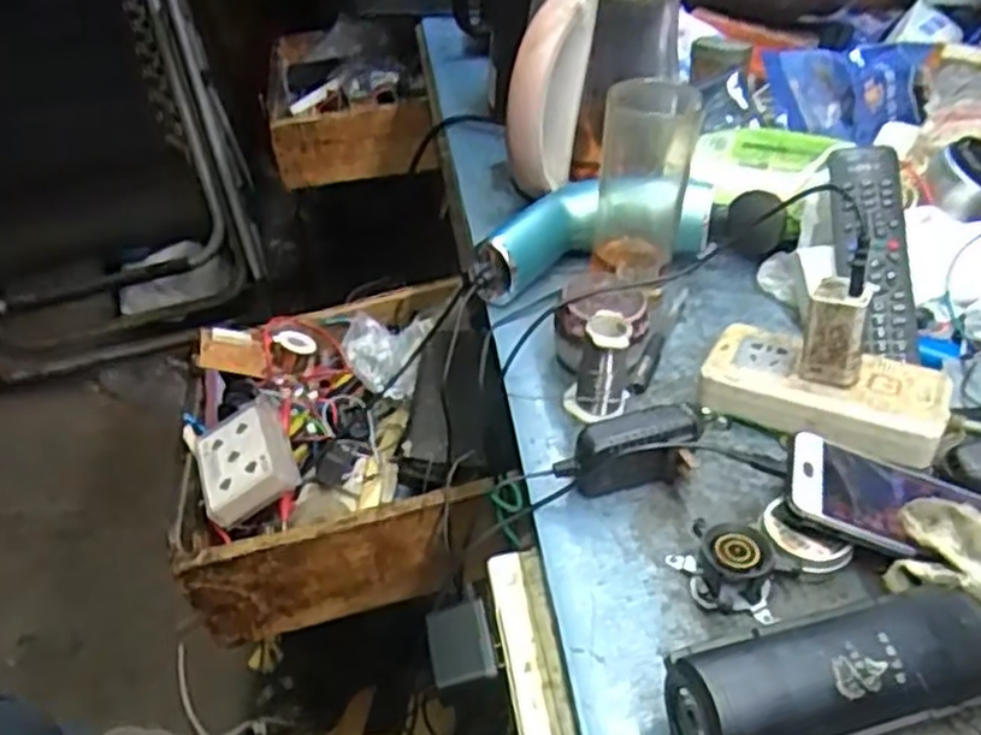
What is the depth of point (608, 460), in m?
0.49
